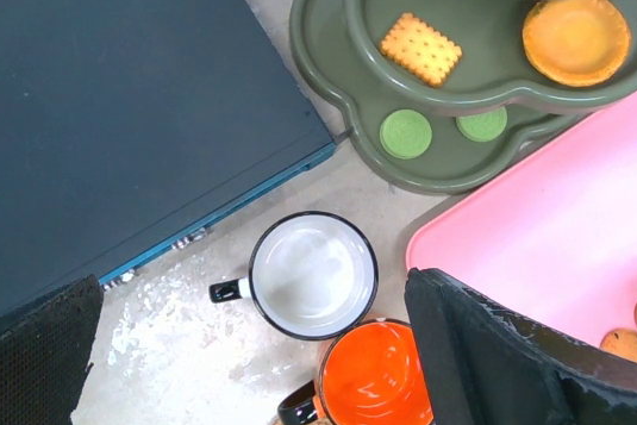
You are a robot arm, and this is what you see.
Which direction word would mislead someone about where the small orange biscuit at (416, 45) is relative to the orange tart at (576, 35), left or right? Right.
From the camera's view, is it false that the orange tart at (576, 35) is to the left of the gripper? Yes.
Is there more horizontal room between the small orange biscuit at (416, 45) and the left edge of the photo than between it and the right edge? Yes.
